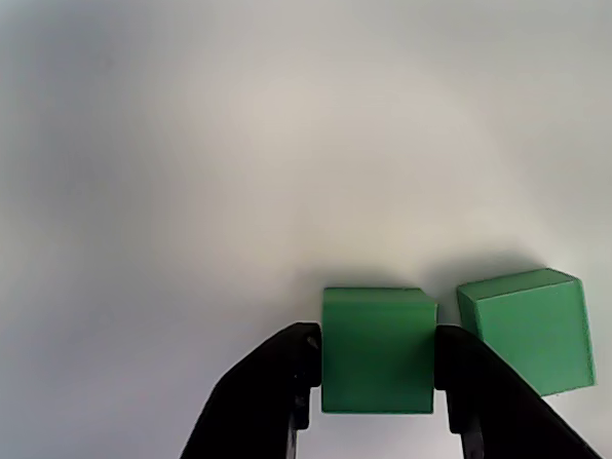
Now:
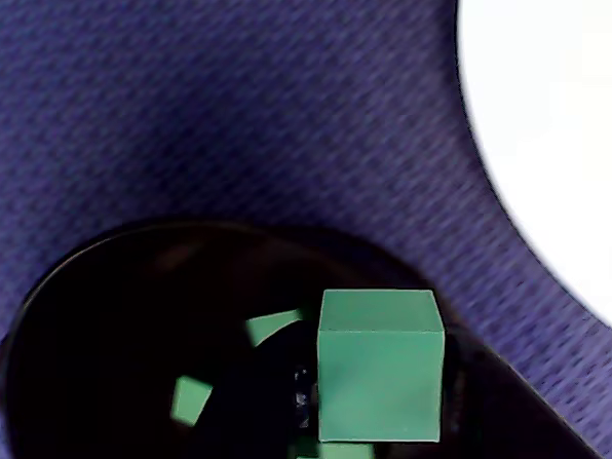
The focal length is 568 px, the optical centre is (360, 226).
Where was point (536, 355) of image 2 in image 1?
out of view
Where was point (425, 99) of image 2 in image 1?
out of view
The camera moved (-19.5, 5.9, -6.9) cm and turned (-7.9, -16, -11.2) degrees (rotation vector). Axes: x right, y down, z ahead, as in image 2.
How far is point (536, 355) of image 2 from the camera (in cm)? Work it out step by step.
Match in image 1: out of view, so can't triangulate
Depth by eye ≈ 21.3 cm
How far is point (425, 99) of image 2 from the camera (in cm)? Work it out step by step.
Match in image 1: out of view, so can't triangulate
Depth by eye ≈ 20.4 cm
